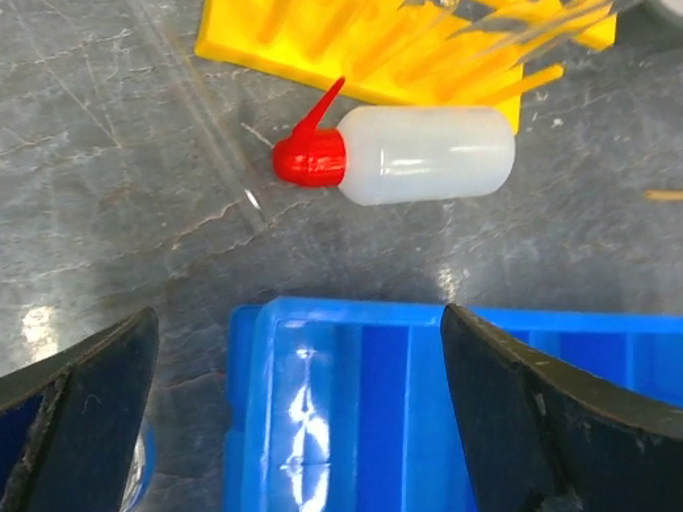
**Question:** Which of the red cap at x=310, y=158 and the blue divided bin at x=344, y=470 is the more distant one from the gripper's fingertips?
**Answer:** The blue divided bin

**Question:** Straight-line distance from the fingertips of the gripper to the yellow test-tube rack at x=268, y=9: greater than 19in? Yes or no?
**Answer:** No

